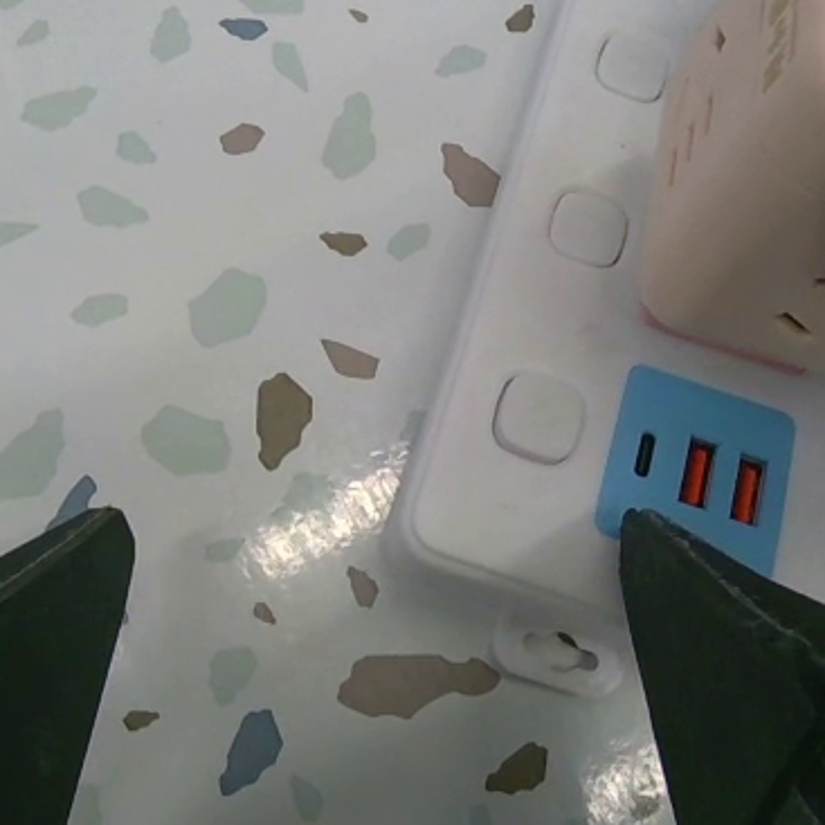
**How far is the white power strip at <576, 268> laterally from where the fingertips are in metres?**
0.039 m to the right

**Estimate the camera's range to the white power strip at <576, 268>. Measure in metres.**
0.170 m

